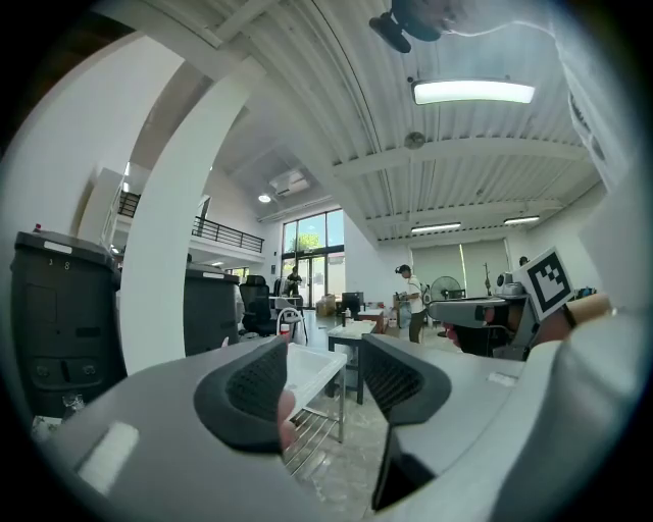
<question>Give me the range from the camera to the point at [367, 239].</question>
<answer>Approx. 13.9 ft.</answer>
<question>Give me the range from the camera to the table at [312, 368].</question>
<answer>Approx. 3.1 ft.</answer>
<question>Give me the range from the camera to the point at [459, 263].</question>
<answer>Approx. 13.5 ft.</answer>
